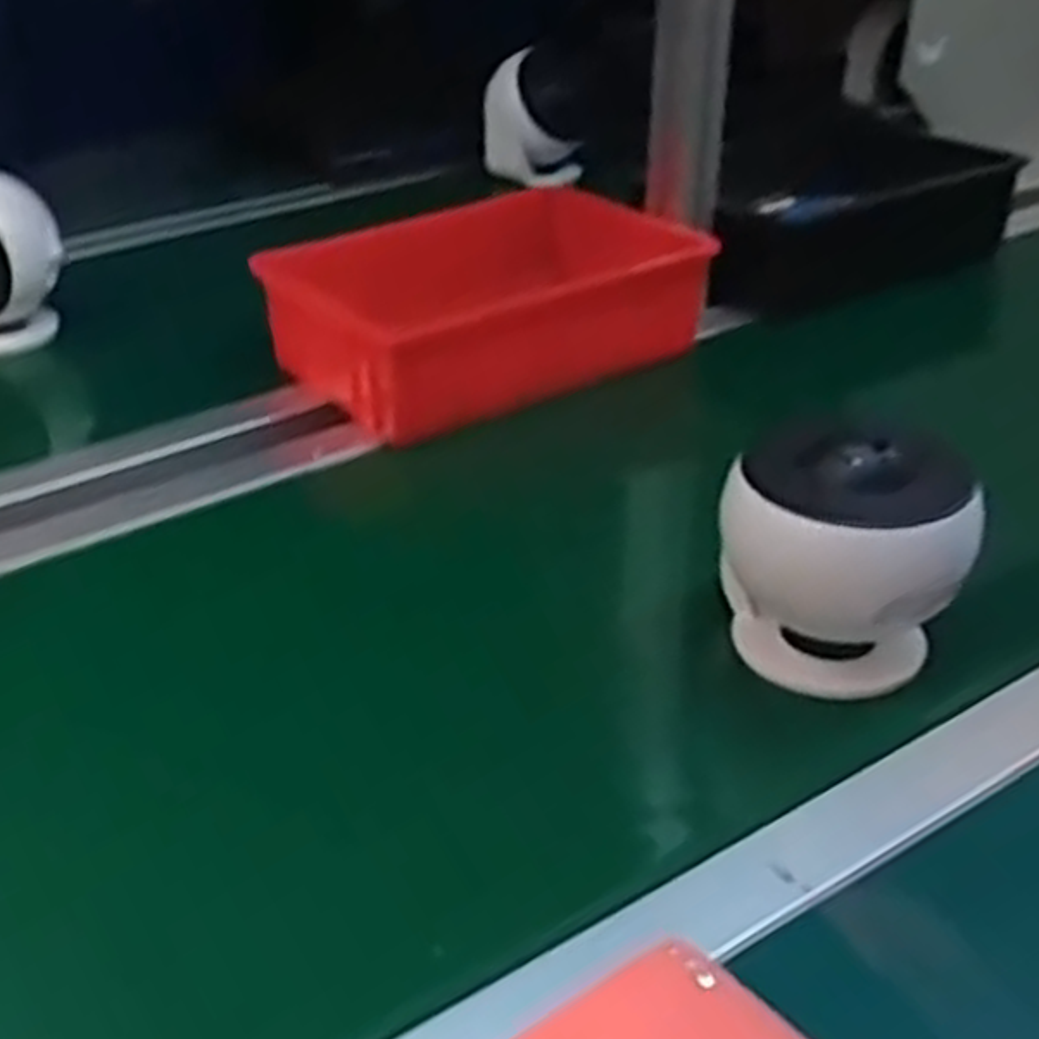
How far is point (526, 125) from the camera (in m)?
1.365
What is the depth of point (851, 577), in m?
0.547
